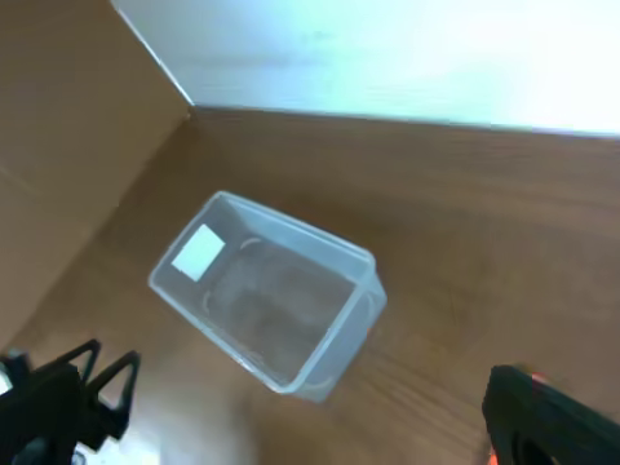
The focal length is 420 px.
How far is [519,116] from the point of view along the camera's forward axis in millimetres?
589

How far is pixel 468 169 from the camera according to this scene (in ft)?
1.979

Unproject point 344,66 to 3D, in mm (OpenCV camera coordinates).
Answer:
(54, -266, 675)

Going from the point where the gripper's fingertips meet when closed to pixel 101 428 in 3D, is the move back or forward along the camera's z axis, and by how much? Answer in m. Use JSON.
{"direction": "forward", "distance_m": 0.311}

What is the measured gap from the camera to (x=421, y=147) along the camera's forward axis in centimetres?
66.1

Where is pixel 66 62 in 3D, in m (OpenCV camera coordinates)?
(-0.508, -0.354, 0.832)

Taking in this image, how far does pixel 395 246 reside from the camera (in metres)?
0.586

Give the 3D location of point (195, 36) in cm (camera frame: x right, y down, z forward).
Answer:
(-22.6, -38.7, 80.9)

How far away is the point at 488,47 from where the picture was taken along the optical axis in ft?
1.703

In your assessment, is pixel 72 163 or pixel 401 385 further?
pixel 72 163

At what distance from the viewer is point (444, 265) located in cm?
54.1

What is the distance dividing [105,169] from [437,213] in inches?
29.72

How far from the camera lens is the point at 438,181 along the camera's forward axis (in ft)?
2.013

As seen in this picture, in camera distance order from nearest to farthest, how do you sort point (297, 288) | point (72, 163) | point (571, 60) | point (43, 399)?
1. point (43, 399)
2. point (571, 60)
3. point (297, 288)
4. point (72, 163)

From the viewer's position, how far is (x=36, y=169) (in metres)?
0.833

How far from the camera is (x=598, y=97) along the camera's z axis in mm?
508

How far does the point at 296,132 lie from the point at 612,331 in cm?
58.1

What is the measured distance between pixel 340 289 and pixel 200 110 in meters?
0.666

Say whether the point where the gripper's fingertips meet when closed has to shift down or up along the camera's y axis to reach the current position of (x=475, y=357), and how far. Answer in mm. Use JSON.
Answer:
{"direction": "down", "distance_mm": 101}

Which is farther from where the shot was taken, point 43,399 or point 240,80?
point 240,80

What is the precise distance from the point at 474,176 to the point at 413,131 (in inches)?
5.50

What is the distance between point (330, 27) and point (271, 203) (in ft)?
0.964

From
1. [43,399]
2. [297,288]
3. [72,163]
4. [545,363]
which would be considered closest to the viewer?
[43,399]

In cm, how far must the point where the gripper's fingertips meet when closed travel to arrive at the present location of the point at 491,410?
4.8

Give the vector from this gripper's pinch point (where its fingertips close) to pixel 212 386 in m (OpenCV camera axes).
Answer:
(-0.132, 0.185, 0.491)

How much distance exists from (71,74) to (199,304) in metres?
0.578

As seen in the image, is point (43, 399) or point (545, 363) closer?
point (43, 399)
